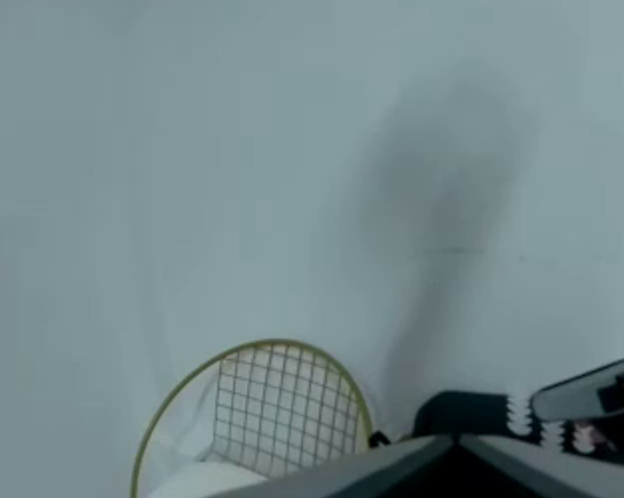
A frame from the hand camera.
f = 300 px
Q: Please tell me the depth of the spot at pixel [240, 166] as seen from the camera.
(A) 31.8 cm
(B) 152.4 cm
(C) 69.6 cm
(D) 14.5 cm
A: (C)
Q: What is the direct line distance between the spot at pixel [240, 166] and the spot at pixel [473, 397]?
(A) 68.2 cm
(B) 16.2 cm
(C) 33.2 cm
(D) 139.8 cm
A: (A)
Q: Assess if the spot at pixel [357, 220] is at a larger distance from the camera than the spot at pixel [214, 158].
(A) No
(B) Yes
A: (A)
